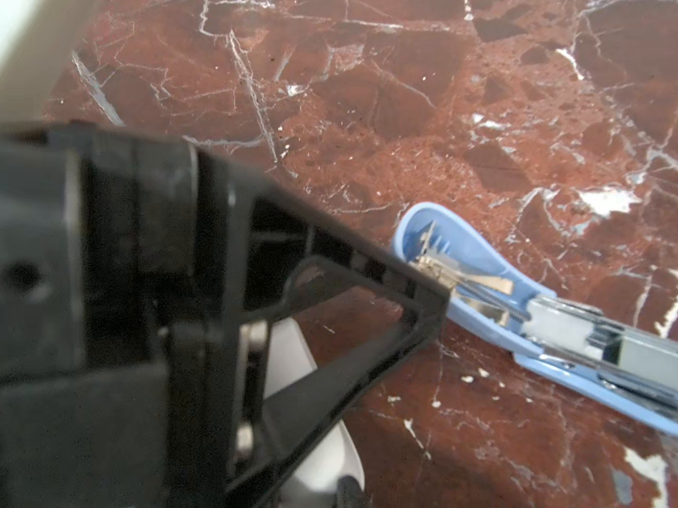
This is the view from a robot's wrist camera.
Left or right of the claw is the blue stapler at (656, 378)?
A: left
B: right
B
Point the gripper at the blue stapler at (656, 378): going by the camera picture, up or down?
A: up
B: down
A
Would a 0.012 meters advance of the TCP along its approach vector fall short of the blue stapler at (656, 378)?
A: No
B: Yes
B
